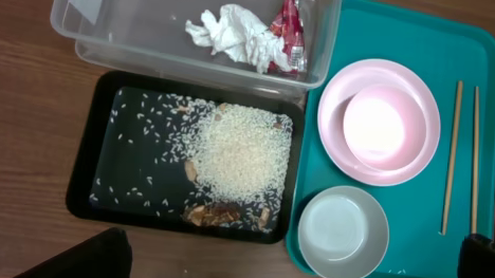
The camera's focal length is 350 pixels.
### Measure the gap from the fingertips to the black tray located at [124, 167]. I need it in centimetres.
about 42.2 cm

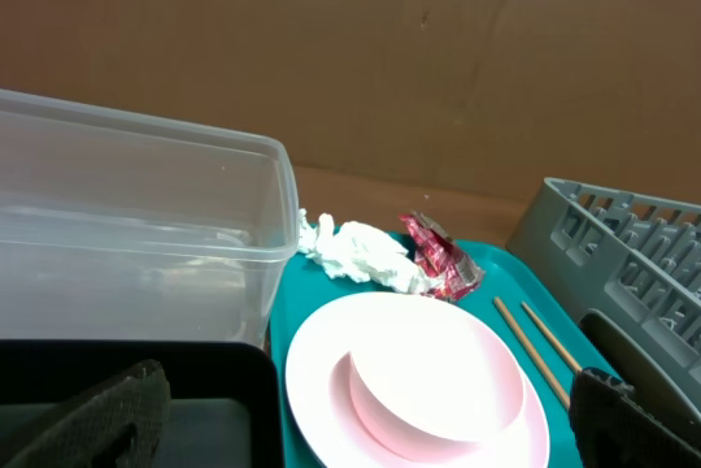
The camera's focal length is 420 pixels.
### Measure the gap from the fingertips to the dish rack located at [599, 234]. I need it in centimetres.
about 42.9 cm

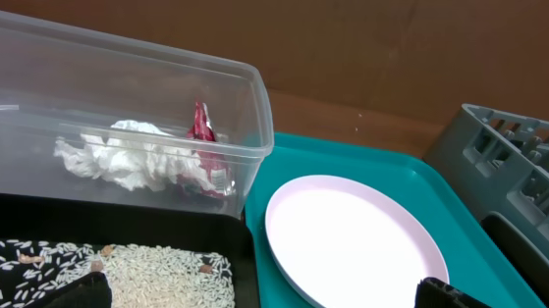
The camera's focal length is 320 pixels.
### Measure the gap from the fingertips to the black tray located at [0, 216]. I need it in centimetres.
about 24.1 cm

